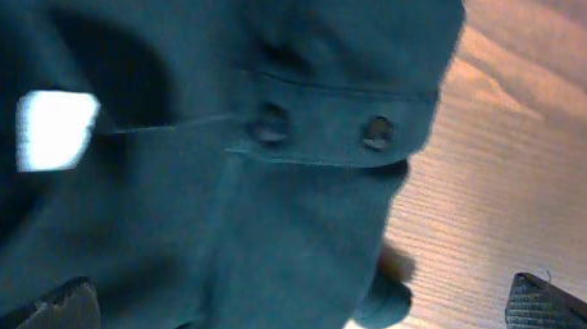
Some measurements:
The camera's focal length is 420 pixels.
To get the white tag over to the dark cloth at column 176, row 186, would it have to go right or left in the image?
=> Right.
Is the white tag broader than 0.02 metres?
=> Yep.
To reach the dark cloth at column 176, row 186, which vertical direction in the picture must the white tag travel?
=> Down.
